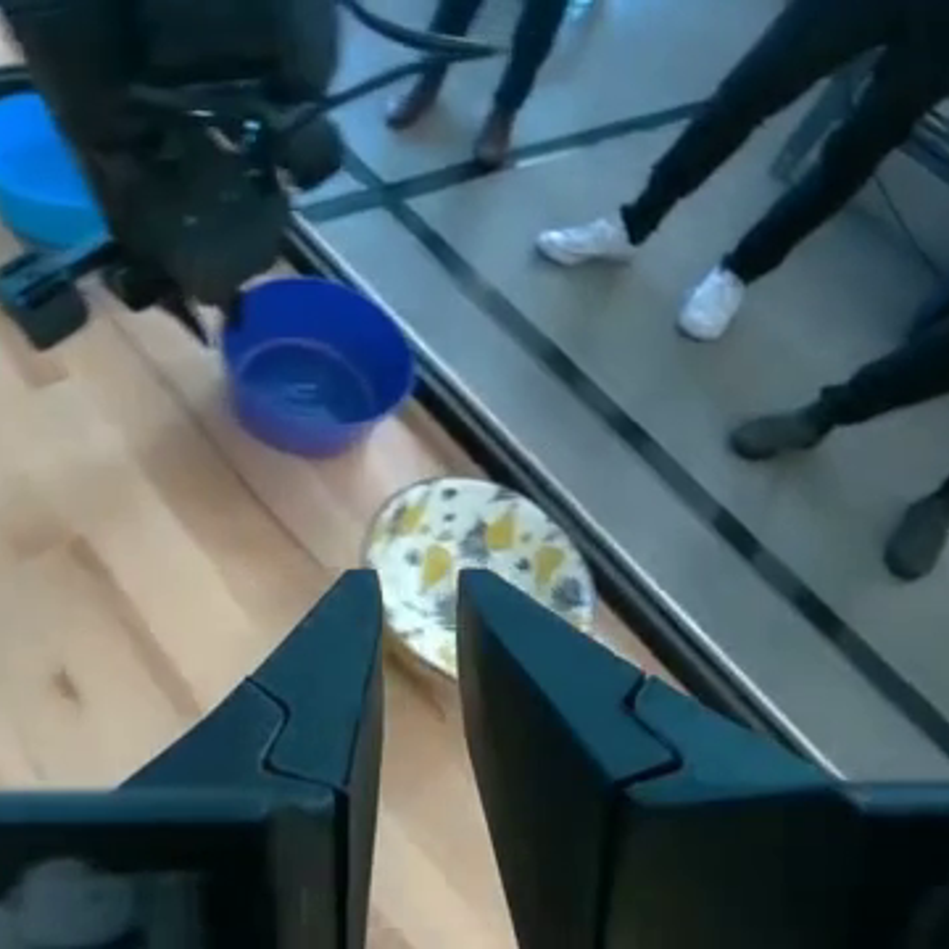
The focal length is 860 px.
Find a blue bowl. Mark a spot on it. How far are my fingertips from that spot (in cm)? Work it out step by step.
Where the fingertips would meet: pixel (439, 618), depth ≈ 10.9 cm
Blue bowl: pixel (317, 354), depth ≈ 56.3 cm
Forward = object depth − fingertip depth = 56.3 − 10.9 = 45.4 cm
Right of the fingertips ≈ -3.6 cm
Down from the fingertips ≈ -9.5 cm
Straight-line distance = √(forward² + right² + down²) = √(45.4² + (-3.6)² + (-9.5)²) = 46.5 cm
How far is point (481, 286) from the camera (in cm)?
205.8
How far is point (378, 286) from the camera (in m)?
1.966
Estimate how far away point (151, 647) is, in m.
0.419
